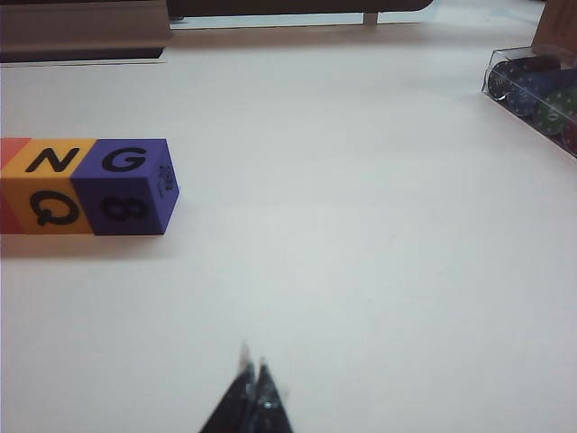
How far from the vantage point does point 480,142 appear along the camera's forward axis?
0.389 m

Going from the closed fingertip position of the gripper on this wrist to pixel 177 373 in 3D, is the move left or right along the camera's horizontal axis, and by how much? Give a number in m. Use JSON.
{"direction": "left", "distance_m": 0.052}

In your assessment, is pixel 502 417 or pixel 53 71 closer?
pixel 502 417

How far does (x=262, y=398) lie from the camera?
8.3 cm

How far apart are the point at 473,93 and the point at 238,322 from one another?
39.1 centimetres

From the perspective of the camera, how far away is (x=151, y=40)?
0.647 metres

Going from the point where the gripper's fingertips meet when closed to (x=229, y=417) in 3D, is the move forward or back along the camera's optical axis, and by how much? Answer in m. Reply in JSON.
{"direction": "back", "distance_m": 0.017}

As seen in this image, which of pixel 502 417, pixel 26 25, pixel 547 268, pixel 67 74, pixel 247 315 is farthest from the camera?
pixel 26 25

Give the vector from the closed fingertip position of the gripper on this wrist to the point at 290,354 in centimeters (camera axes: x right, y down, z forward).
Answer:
(0.7, 3.8, 12.6)

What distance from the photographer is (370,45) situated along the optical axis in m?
0.610

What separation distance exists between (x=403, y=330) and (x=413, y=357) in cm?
1.7

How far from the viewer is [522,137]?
395mm

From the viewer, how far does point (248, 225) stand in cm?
30.4

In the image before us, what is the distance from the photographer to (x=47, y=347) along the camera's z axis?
0.746 ft

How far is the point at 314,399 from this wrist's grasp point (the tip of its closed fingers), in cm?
12.1

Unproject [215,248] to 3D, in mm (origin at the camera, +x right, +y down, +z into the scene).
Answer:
(-54, 23, 285)

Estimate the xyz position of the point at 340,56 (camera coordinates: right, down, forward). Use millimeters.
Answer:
(65, -223, 578)

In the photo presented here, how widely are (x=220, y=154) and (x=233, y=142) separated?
0.024 m

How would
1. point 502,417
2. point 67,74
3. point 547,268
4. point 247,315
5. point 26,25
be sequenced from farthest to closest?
1. point 26,25
2. point 67,74
3. point 547,268
4. point 247,315
5. point 502,417

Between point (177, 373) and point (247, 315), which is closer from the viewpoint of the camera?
point (177, 373)

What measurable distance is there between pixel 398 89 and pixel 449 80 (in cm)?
7.0

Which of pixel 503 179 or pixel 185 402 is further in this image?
pixel 503 179

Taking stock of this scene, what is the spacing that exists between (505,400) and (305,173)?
22.0 cm

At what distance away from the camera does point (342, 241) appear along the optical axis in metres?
0.289

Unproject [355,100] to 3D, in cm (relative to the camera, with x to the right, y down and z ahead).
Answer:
(7.0, -13.0, 46.7)

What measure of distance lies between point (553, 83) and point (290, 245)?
0.310m

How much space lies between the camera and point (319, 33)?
657mm
